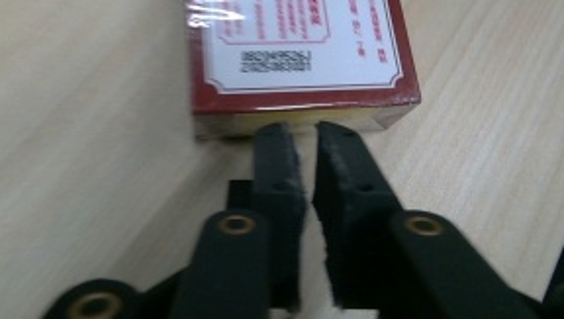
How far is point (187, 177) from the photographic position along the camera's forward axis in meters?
0.121

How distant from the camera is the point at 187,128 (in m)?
0.125

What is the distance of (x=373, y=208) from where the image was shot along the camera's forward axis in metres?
0.075

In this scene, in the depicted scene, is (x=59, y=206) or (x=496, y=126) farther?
(x=496, y=126)

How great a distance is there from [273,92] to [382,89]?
2.8 centimetres

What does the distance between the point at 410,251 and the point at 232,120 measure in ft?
0.172

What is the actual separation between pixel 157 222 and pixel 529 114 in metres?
0.125

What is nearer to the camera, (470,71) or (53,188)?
(53,188)

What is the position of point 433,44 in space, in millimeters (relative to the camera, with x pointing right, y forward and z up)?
(52, 146, 40)

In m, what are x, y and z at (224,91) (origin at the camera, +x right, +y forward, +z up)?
(-0.014, 0.100, 0.016)

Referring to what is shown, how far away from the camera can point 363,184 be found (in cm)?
7.8

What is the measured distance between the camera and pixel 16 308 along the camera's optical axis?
10.7cm

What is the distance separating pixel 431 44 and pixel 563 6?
59 millimetres

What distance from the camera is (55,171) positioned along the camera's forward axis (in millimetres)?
116

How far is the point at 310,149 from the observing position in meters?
0.115

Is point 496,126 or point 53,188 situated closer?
point 53,188

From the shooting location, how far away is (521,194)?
0.450ft
